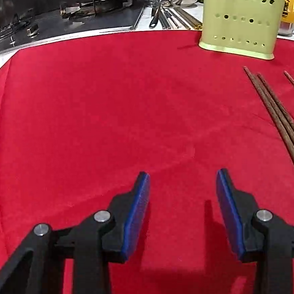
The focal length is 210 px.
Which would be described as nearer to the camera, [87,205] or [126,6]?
[87,205]

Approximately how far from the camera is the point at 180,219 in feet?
0.49

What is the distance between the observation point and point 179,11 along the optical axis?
531mm

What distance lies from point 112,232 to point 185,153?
12.5 centimetres

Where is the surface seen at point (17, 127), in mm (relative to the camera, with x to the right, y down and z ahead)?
(-171, -20, 233)

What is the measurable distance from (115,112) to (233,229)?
0.19 metres

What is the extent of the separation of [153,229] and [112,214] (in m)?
0.07

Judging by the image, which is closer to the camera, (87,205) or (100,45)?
(87,205)

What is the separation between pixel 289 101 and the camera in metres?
0.22

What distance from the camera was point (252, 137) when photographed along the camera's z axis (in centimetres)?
19.0

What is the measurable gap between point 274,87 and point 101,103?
237mm

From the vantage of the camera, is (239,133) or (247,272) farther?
(239,133)

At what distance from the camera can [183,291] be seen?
11.4cm

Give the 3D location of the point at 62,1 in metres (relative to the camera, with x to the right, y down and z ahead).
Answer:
(-0.273, -0.410, 0.463)

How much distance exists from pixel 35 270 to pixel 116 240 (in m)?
0.03

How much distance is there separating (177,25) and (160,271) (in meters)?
0.48

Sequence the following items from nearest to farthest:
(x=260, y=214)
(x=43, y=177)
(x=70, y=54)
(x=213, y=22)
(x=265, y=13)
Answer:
(x=260, y=214), (x=43, y=177), (x=265, y=13), (x=213, y=22), (x=70, y=54)

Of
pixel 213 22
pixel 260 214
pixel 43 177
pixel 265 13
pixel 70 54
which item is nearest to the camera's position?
pixel 260 214

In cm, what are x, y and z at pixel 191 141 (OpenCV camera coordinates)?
(4.2, -0.5, 19.5)

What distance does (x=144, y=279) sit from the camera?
0.12 meters

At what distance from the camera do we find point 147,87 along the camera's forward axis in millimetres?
258

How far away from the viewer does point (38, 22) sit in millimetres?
600

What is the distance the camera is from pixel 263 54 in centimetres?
29.5
